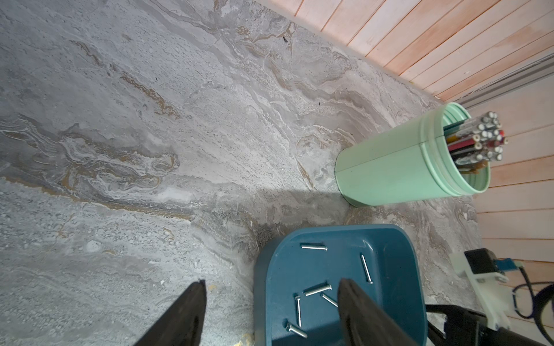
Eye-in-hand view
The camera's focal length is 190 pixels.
range offset the point at 113,12 behind the point at 48,75 (millimeters) ... 37
range the point at 415,240 to the point at 246,182 (millimeters) ... 370
the point at 80,69 or the screw near 316,289 farther away ... screw near 316,289
the point at 172,166 to the screw near 316,289 dist (millimeters) ... 240
the point at 246,182 distance from viewpoint (millimeters) ... 257
